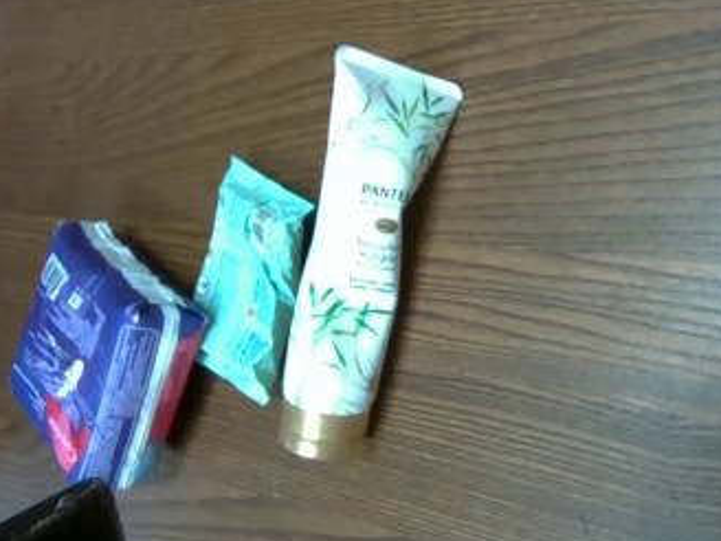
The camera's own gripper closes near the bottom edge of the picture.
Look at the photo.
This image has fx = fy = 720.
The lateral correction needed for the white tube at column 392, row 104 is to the left.
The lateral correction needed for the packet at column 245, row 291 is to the left.
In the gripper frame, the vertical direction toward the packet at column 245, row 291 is down.
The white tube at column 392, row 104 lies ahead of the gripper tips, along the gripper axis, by 294 millimeters.
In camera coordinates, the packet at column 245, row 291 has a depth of 425 millimeters.
